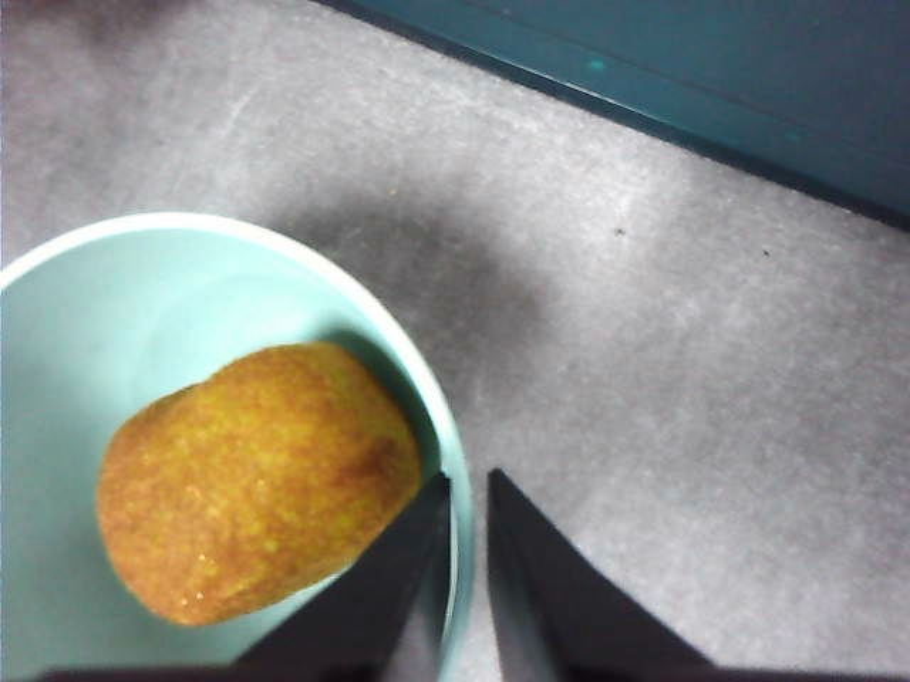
Looking at the yellow-brown fruit, how wide is it? A rough figure will do.
around 0.05 meters
Distance of the teal-green bowl seen at column 86, row 327 relative to the yellow-brown fruit seen at column 258, row 476? A rough figure will do.
around 0.05 meters
Measure the yellow-brown fruit for me, longest side. A rough figure will do.
around 0.07 meters
